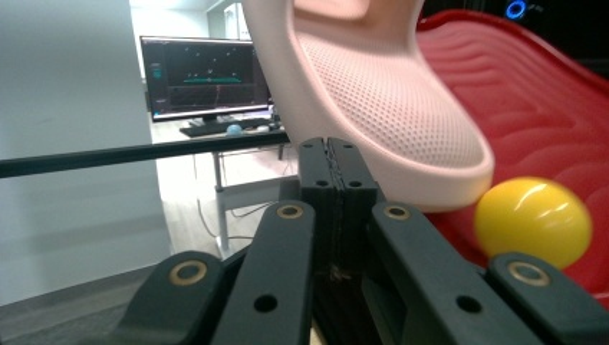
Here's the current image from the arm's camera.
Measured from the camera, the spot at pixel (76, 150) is 1.293 m away.
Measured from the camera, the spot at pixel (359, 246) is 0.089 m away.
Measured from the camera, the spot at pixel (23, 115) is 1.180 m away.
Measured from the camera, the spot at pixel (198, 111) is 1.511 m away.
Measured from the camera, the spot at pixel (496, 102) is 0.248 m away.
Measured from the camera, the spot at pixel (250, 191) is 1.802 m away.
